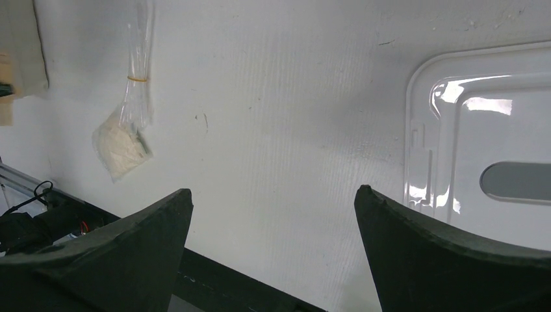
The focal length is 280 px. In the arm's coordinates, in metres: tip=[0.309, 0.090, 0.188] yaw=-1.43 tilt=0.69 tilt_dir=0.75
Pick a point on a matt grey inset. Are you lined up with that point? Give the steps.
Matt grey inset: at (511, 180)
Where the gripper would land, going straight down: (341, 125)
Offset right in the image ~ 0.151 m
Offset up in the image ~ -0.031 m
Image right, in the arm's axes = (cos(yaw), sin(yaw)) = (cos(-1.43), sin(-1.43)) = (0.140, -0.990)
Image up, in the arm's axes = (-sin(yaw), cos(yaw)) = (0.990, 0.140)
Move = offset right * image right + offset up * image up = 0.151 * (0.140, -0.990) + (-0.031) * (0.990, 0.140) = (-0.010, -0.154) m
Target = tip + move = (0.309, 0.090) + (-0.010, -0.154) = (0.299, -0.064) m
Distance to move = sqrt((-0.010)**2 + (-0.154)**2) = 0.154 m
Lined up (within 0.02 m)? 0.154 >= 0.02, so no
